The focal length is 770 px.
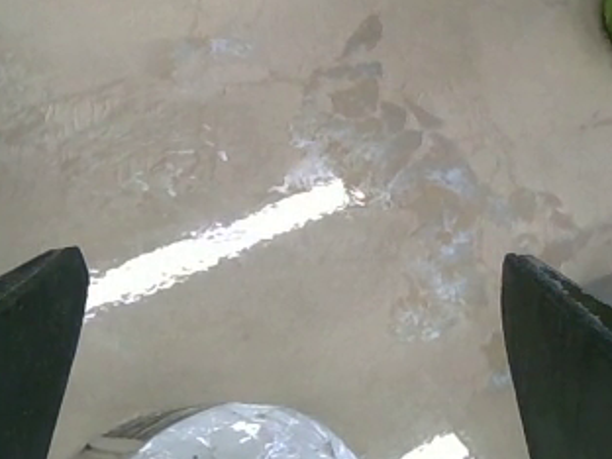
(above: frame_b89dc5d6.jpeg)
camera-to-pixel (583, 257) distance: 41 centimetres
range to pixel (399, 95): 40 centimetres
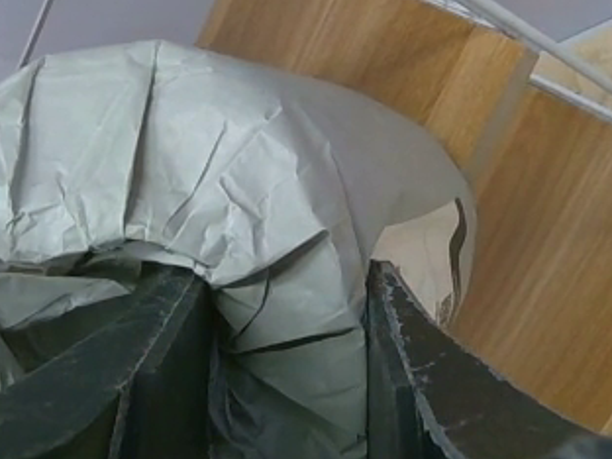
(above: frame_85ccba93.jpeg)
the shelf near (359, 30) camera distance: 27 centimetres
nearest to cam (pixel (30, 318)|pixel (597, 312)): pixel (30, 318)
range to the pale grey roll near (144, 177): 12 centimetres
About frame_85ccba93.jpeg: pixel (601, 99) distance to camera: 48 centimetres
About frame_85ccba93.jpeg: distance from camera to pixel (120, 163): 12 centimetres
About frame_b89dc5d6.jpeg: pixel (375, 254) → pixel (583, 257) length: 12 centimetres
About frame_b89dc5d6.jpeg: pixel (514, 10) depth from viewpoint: 44 centimetres
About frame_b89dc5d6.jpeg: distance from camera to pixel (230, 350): 34 centimetres
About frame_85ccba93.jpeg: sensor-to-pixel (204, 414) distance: 12 centimetres
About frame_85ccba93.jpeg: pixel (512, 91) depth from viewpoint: 22 centimetres
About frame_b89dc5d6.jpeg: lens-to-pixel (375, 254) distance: 37 centimetres
